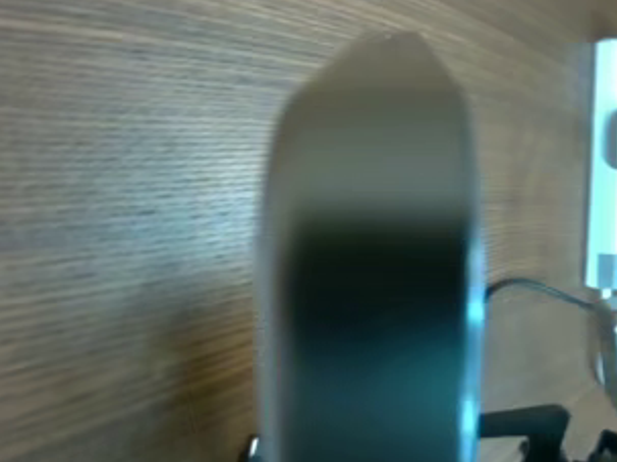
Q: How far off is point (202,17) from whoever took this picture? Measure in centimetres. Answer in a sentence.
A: Point (202,17) has a depth from the camera of 21.9cm.
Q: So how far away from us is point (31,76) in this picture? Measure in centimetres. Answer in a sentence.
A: Along the camera's viewing axis, point (31,76) is 17.9cm out.
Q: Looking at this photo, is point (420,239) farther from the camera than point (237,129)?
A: No
